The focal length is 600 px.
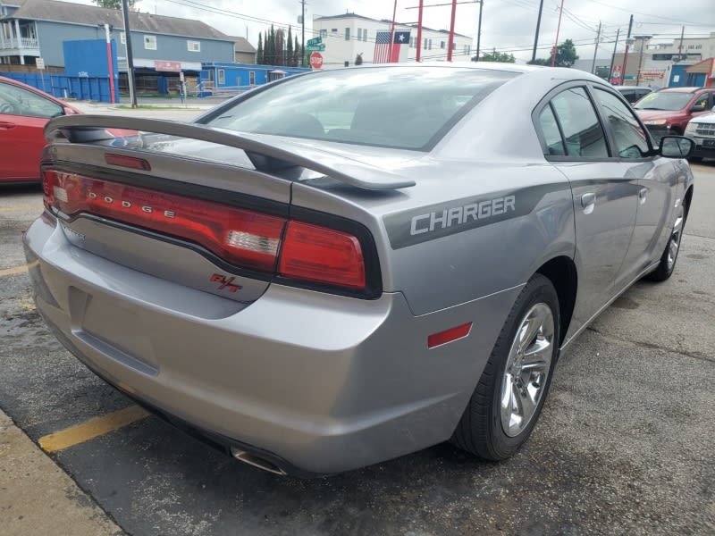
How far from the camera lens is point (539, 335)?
2.41m

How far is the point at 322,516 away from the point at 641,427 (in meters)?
1.50

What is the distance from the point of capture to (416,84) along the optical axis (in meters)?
2.68

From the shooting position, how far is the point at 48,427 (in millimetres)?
2410

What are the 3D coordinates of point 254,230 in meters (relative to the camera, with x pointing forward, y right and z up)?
(1.64, -0.28, 0.10)

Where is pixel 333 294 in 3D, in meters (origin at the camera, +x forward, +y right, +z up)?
(1.58, -0.06, -0.07)

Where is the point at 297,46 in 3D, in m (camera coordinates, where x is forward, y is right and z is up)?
(77.25, -7.73, 28.44)

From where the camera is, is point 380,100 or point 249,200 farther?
point 380,100

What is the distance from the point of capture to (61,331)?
2.19 meters

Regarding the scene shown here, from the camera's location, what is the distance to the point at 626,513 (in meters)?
2.06

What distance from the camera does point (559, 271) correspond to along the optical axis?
2.49 metres

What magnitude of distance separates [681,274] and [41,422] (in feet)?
16.0

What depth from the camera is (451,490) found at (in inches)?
84.1

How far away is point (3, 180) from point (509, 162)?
21.2 ft

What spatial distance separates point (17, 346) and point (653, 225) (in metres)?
3.65

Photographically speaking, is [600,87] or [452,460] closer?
[452,460]

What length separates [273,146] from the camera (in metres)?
1.59

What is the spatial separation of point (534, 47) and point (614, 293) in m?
38.6

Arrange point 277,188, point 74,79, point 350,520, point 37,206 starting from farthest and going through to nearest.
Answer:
point 74,79, point 37,206, point 350,520, point 277,188

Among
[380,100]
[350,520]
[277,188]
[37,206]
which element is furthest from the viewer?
[37,206]

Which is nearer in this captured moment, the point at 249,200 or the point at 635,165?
the point at 249,200

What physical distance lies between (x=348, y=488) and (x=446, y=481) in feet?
1.18

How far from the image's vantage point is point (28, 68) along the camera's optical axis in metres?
48.6
